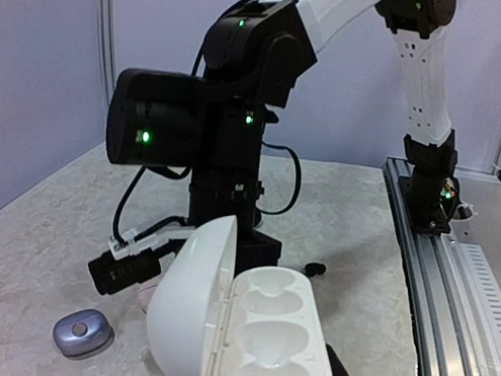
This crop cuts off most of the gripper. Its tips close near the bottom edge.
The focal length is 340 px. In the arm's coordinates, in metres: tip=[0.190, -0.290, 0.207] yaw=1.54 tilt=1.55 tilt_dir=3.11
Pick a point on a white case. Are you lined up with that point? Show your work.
White case: pixel (243, 336)
Spot straight below the gripper: (271, 361)
Error right in the image ≈ -0.008 m
Error up in the image ≈ -0.009 m (measured in the arm's xy plane; from this camera angle, the point appears above the landing spot)
Image right, in the arm's axes = (cos(yaw), sin(yaw)) = (cos(1.54), sin(1.54)) = (0.031, 1.000)
Image up, in the arm's axes = (-sin(yaw), cos(yaw)) = (-1.000, 0.031)
Move = error right * image right + error up * image up = -0.008 * (0.031, 1.000) + (-0.009) * (-1.000, 0.031) = (0.009, -0.008) m
New position = tip + move = (0.190, -0.290) + (0.009, -0.008) = (0.199, -0.298) m
Length of the move = sqrt(0.009^2 + (-0.008)^2) = 0.012 m
Lined up (within 0.02 m)? 0.012 < 0.02, so yes
